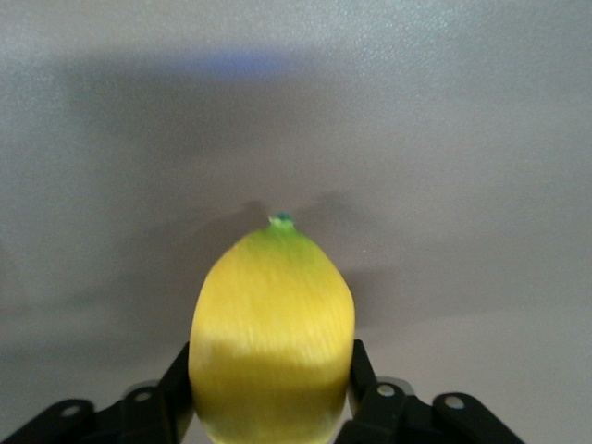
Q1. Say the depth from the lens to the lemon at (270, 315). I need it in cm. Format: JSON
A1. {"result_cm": 12.0}

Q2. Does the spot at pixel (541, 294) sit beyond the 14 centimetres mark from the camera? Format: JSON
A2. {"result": true}

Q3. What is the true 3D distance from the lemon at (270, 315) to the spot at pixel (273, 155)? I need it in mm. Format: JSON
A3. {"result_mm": 66}

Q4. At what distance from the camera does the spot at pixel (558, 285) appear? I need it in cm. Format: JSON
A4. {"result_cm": 18.0}

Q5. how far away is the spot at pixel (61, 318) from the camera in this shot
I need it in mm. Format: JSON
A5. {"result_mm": 180}

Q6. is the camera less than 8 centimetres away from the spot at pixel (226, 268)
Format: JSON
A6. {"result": false}

